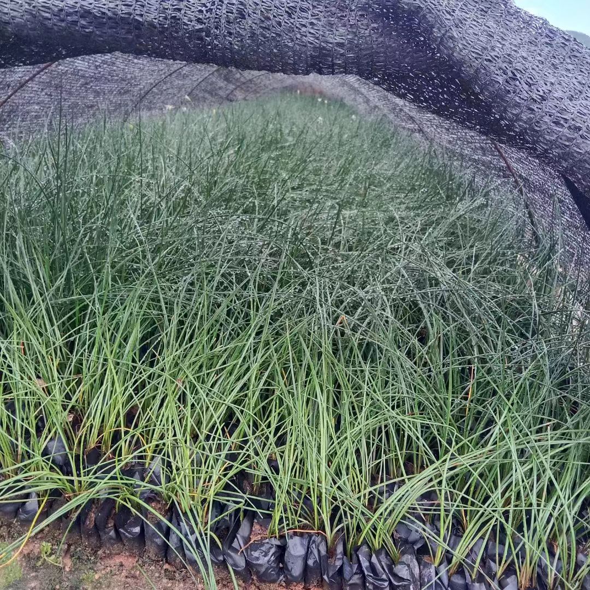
1. In the actual world, the plastic seedling pot at (239, 546) is how far from the point at (99, 427)?
Options: 0.53 metres | 0.36 metres
0.36 metres
2. How far into the scene is the plastic seedling pot at (239, 546), counting from the camera?
Options: 0.27 metres | 0.68 metres | 0.43 metres | 1.09 metres
1.09 metres
3. Distance of the point at (99, 427) from the lens?
Options: 2.34 metres | 1.22 metres | 4.47 metres | 8.55 metres
1.22 metres
4. Can you tell how far the point at (27, 208) is from the camera?
Options: 14.91 metres | 6.85 metres | 3.15 metres | 1.45 metres
1.45 metres
